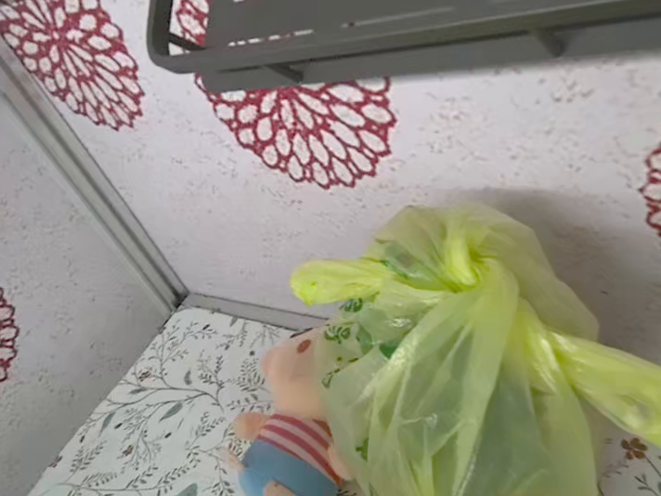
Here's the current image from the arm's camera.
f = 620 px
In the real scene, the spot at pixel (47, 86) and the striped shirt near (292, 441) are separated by 0.487 metres, point to point.
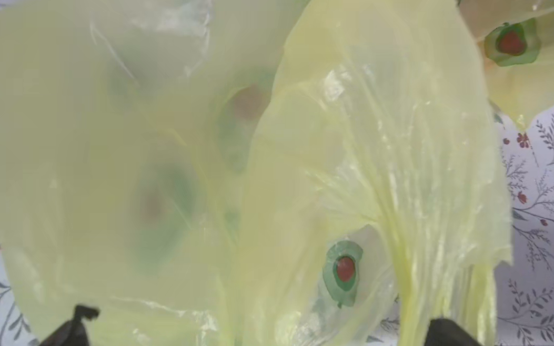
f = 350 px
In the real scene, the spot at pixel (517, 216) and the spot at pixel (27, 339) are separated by 0.407 metres, point to point.
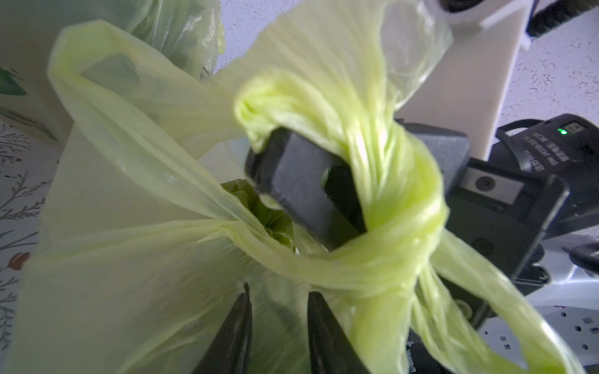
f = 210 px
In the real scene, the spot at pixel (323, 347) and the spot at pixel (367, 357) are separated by 0.017 metres, point to point.
